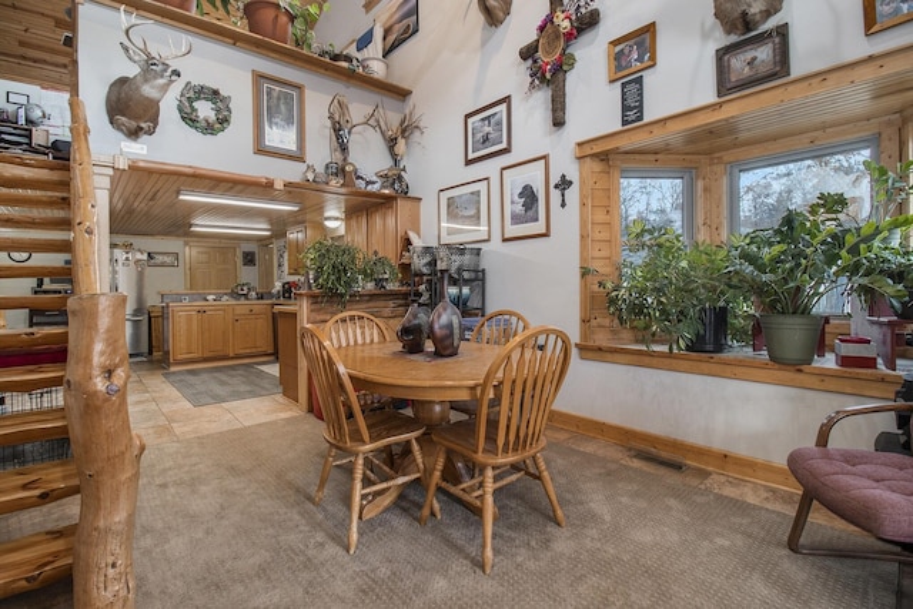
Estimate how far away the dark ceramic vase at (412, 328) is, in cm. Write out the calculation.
Edge pixels: (418, 305), (406, 352)
Actual size ≈ 26.1 cm
Size in the image = sqrt((418 - 406)^2 + (352 - 305)^2) = 49 px
Focal length ≈ 420 px
Distance = focal length * actual size / size in the image = 420 * 26.1 / 49 = 223.7 cm
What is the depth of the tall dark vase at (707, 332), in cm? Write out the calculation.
Edge pixels: (708, 307), (708, 353)
Actual size ≈ 28.5 cm
Size in the image = 353 - 307 = 46 px
Distance = focal length * actual size / size in the image = 420 * 28.5 / 46 = 260.2 cm
